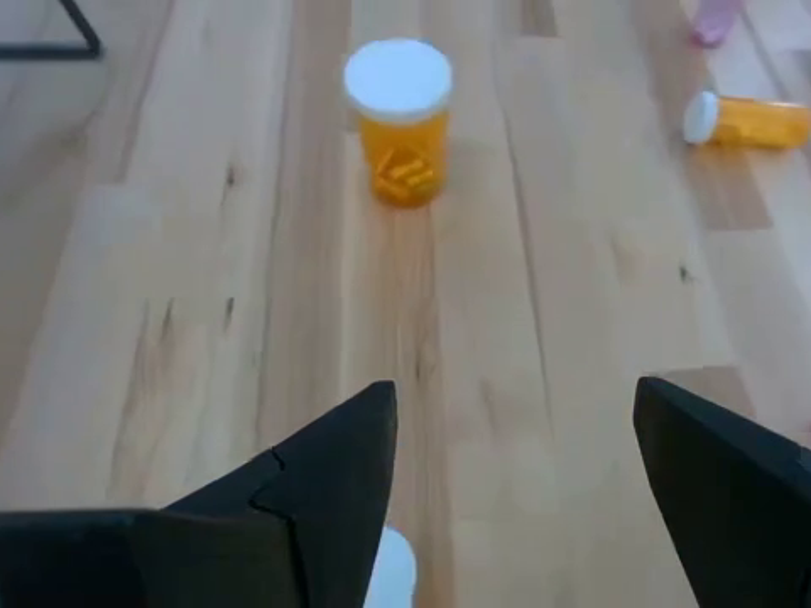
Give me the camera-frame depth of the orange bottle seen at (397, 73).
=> Around 22.8 centimetres
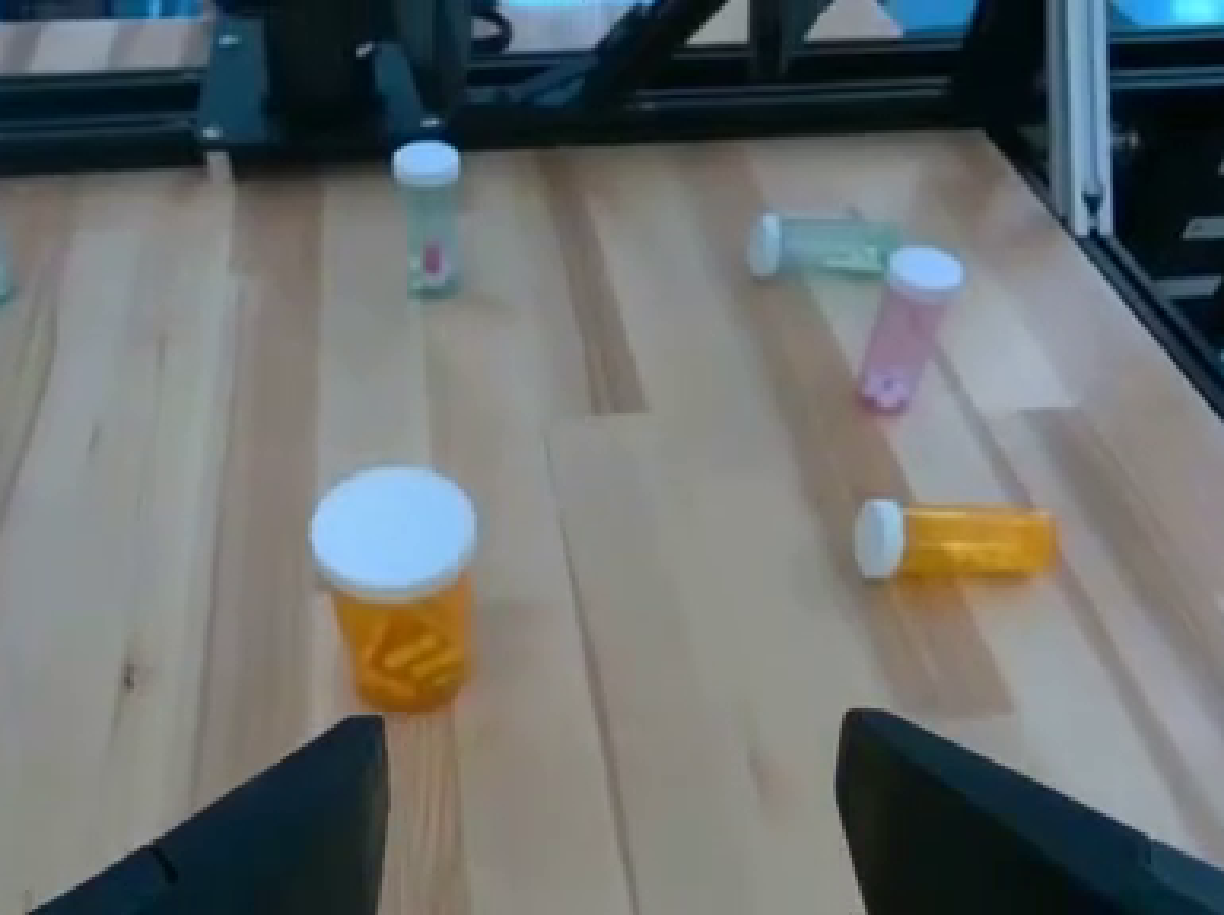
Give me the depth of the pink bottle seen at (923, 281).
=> Around 37.3 centimetres
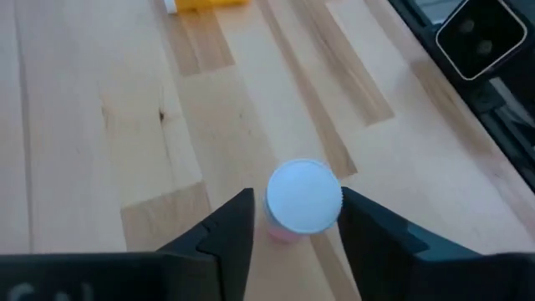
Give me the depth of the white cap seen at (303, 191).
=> Around 9.3 centimetres
